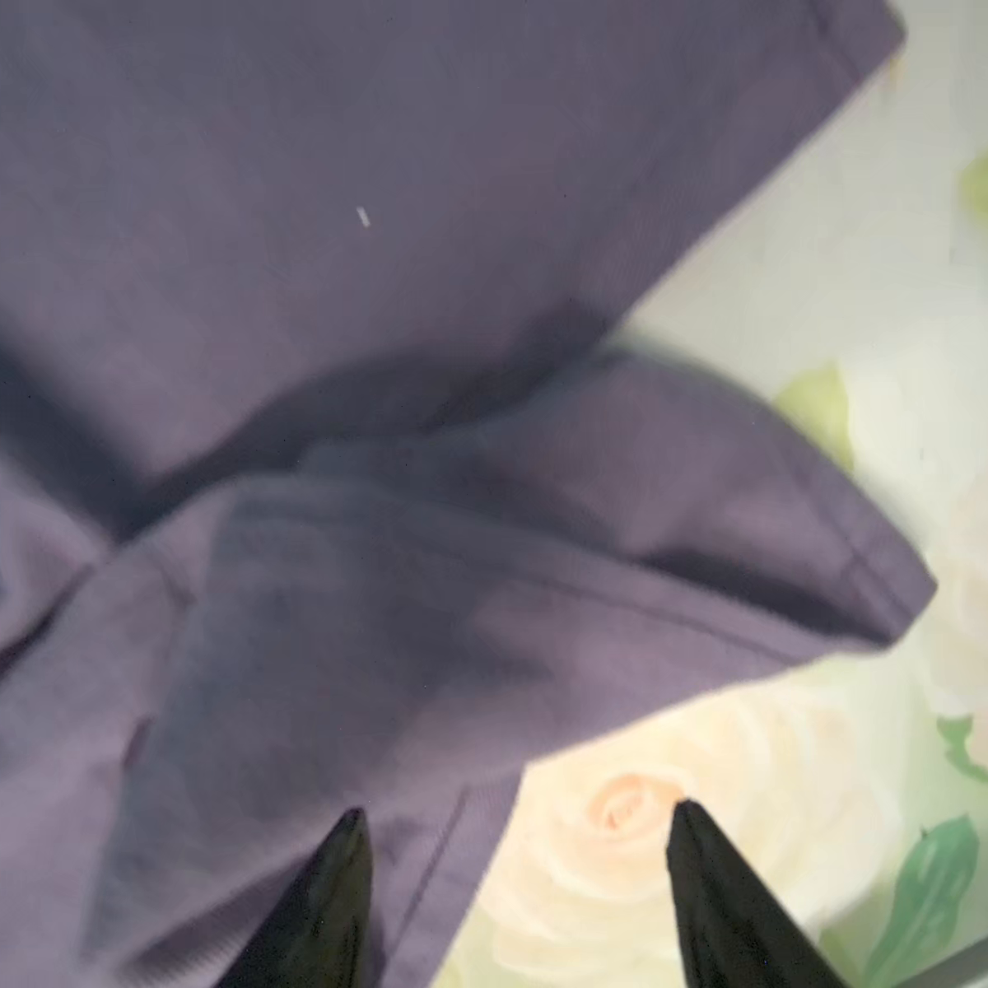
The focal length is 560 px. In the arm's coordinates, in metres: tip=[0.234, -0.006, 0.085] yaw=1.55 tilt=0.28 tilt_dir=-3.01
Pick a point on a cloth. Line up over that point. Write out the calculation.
Cloth: pixel (109, 249)
Spot straight below the gripper: (514, 637)
Gap right in the image ~ -0.107 m
Gap up in the image ~ 0.103 m
Image right, in the arm's axes = (cos(yaw), sin(yaw)) = (cos(1.55), sin(1.55)) = (0.021, 1.000)
Image up, in the arm's axes = (-sin(yaw), cos(yaw)) = (-1.000, 0.021)
Move = gap right * image right + gap up * image up = -0.107 * (0.021, 1.000) + 0.103 * (-1.000, 0.021) = (-0.105, -0.105) m
Goal = tip + move = (0.234, -0.006) + (-0.105, -0.105) = (0.129, -0.111) m
Distance to move = sqrt((-0.105)**2 + (-0.105)**2) = 0.148 m
Lined up already (within 0.02 m)? 0.148 >= 0.02, so no
